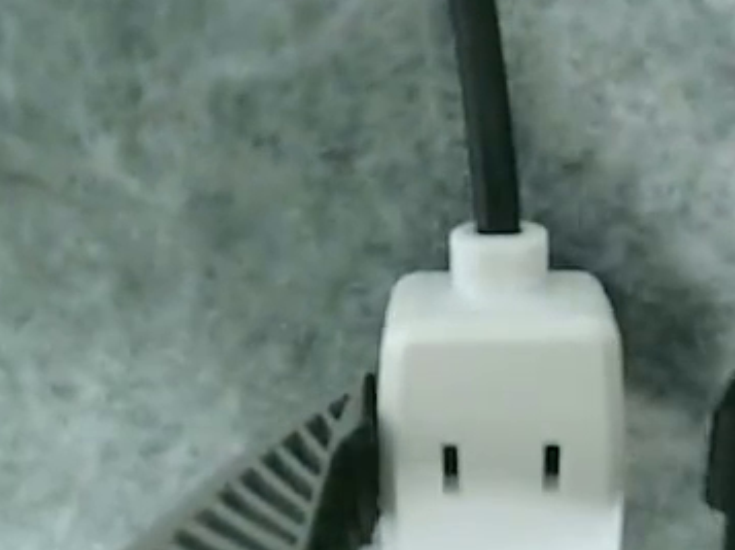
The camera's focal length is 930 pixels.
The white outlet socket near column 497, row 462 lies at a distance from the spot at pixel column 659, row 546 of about 4cm.
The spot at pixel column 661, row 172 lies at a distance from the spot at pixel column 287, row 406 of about 6cm.
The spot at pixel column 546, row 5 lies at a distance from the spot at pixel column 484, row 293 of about 4cm.
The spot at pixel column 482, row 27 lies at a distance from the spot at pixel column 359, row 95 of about 2cm.
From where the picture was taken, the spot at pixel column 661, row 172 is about 12cm away.
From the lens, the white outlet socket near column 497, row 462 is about 11cm away.
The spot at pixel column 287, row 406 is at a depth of 14cm.
